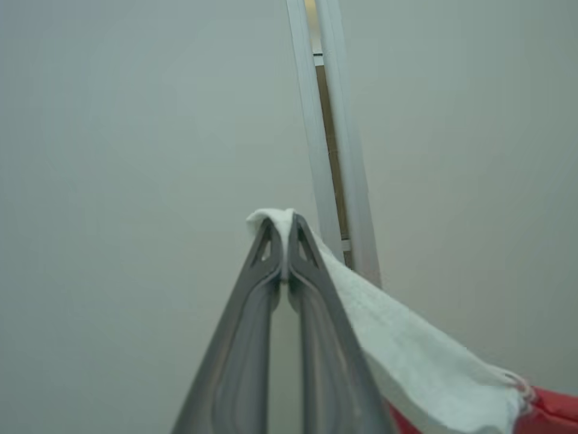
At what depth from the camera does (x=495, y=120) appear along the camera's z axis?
1.479 feet

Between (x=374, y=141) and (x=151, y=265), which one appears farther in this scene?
(x=374, y=141)

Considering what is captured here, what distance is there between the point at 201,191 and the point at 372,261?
27.5 cm

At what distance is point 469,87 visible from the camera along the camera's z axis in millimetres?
448

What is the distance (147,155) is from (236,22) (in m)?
0.24

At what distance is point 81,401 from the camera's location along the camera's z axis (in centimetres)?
37.0

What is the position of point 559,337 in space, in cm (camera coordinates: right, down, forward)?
(44.6, 19.9, 48.9)

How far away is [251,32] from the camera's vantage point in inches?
17.00

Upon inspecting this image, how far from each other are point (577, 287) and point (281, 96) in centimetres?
59.1

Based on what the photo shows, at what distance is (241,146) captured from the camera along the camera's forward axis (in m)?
0.42

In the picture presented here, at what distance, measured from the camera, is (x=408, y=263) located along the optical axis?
1.500ft

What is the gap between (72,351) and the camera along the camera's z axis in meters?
0.37

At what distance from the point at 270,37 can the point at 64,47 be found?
30.5 cm

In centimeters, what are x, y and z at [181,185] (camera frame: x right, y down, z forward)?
(-15.3, -4.5, 40.7)

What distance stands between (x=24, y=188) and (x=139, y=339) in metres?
0.26

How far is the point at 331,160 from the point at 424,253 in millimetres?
204

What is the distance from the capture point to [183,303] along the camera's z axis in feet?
1.31

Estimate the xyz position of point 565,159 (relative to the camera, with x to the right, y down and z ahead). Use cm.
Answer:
(43.2, -9.0, 45.7)

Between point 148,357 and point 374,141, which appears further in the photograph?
point 374,141

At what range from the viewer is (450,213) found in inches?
18.64

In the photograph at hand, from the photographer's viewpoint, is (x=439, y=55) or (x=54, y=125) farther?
(x=439, y=55)
